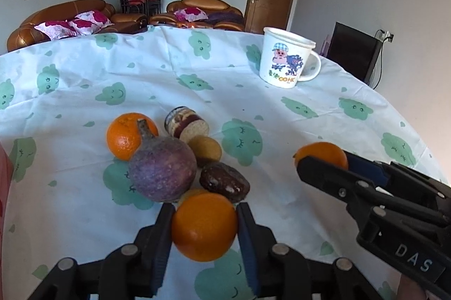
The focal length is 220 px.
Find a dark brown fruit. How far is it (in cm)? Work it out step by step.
Location: (218, 178)
Edges: (202, 170), (248, 192)
Apparent size = √((248 - 202)² + (192 - 170)²) = 51 px
Real size ≈ 3.7 cm
Depth = focal length × real size / apparent size = 220 × 3.7 / 51 = 16.0 cm
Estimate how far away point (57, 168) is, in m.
0.164
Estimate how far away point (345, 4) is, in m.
1.922
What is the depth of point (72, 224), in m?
0.131
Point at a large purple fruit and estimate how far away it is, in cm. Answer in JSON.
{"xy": [163, 167], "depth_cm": 13.5}
